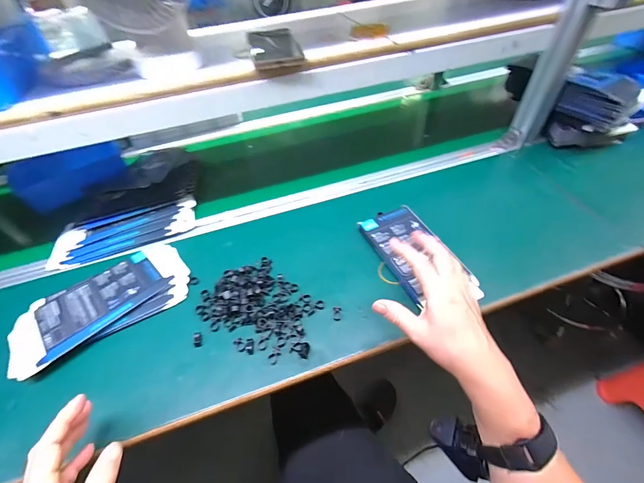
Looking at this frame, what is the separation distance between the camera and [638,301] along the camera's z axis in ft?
2.918

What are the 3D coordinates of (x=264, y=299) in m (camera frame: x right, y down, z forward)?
(-0.082, 0.083, 0.431)

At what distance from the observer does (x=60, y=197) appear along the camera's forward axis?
24.54 inches

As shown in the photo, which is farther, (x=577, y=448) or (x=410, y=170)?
(x=577, y=448)

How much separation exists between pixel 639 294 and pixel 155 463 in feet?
5.045

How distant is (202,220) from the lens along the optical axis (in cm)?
55.0

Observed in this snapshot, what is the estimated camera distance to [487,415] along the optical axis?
280 millimetres

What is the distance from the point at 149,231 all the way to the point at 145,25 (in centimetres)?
30.5

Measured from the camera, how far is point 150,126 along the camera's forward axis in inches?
16.73

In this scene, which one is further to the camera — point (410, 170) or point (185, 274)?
point (410, 170)

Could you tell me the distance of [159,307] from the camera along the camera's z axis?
43.2 cm

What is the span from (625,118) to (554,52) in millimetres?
212

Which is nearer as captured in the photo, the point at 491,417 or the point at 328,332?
the point at 491,417

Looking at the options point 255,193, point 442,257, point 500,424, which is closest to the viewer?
point 500,424

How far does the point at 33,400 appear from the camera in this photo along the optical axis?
36.2cm

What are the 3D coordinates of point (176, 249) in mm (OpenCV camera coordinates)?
(-244, 14, 503)

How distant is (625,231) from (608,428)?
823 millimetres

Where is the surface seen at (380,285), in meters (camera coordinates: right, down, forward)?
(0.087, 0.066, 0.443)

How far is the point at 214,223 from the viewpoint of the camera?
55.1 centimetres

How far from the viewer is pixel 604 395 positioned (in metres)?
0.953

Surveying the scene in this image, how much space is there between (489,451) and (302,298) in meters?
0.268

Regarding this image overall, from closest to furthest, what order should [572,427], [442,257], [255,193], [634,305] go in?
1. [442,257]
2. [255,193]
3. [634,305]
4. [572,427]

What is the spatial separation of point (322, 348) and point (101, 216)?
464 mm
